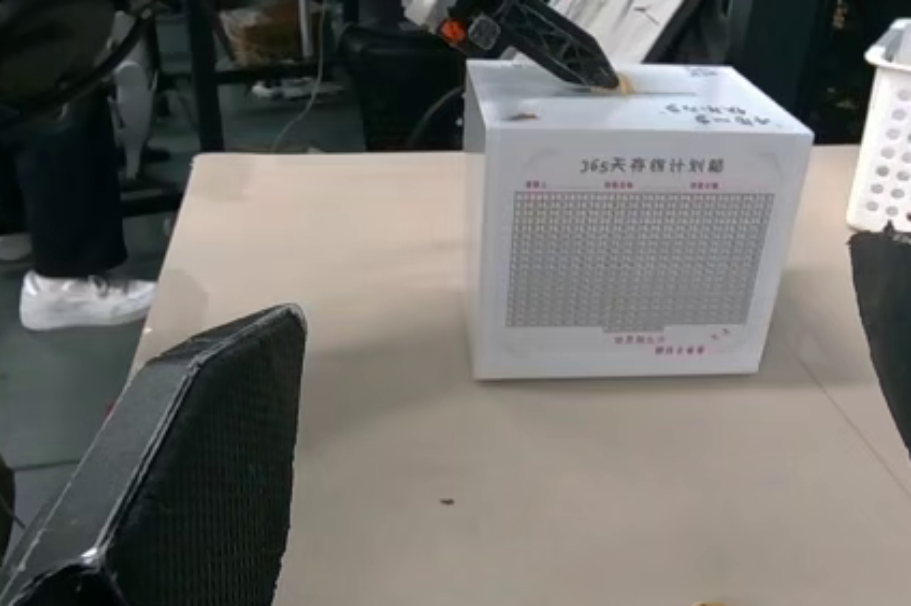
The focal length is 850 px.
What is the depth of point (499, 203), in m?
0.417
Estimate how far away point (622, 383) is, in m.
0.480
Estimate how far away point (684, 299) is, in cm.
43.7
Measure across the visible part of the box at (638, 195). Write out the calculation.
Real span ≈ 17.2 cm
Endpoints: (638, 67), (638, 374)
Span in the image = 374 - 67 = 307 px
